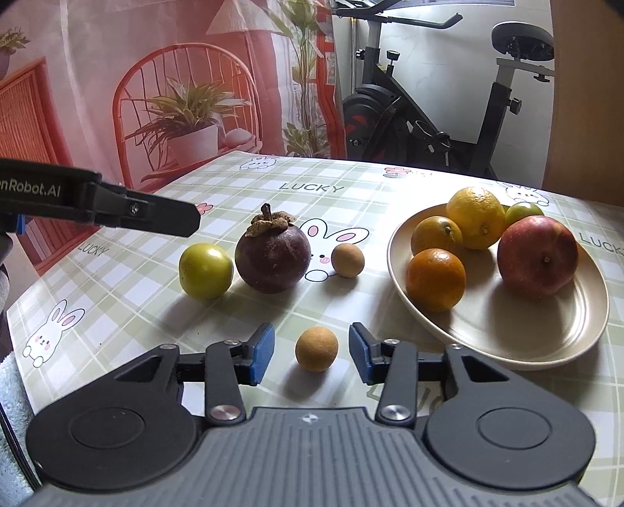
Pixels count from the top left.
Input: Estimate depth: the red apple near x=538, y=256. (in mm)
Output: I'd estimate 150 millimeters.
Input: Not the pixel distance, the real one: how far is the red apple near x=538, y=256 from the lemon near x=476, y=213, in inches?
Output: About 2.6 inches.
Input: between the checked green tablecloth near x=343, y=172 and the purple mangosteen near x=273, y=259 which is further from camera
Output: the checked green tablecloth
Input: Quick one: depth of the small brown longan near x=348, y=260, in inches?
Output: Maybe 9.0 inches.
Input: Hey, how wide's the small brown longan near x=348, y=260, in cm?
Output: I'd put it at 2.7 centimeters.
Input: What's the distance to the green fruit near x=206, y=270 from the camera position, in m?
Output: Somewhere near 0.212 meters.
